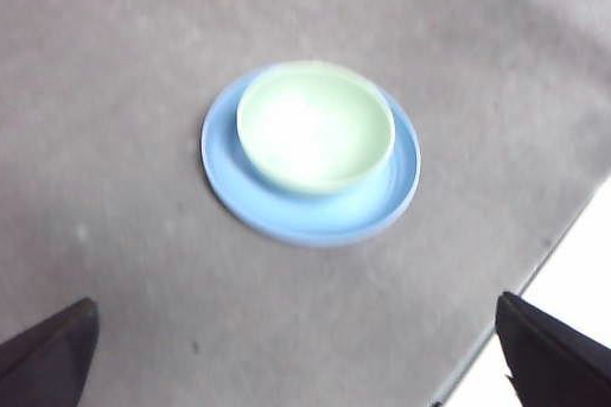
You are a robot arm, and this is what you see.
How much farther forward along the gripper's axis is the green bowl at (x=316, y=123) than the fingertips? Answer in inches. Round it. About 16 inches along the axis.
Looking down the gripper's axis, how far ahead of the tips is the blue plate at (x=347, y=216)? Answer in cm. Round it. 32 centimeters along the approach axis.
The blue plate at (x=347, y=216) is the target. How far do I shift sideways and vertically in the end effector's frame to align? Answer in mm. Shift 40 millimeters right and 123 millimeters down.
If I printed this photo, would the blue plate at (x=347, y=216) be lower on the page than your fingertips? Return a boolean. False.
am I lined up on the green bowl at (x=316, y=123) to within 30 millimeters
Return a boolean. False
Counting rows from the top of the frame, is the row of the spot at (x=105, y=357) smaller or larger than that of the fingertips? The row number is larger for the spot at (x=105, y=357).
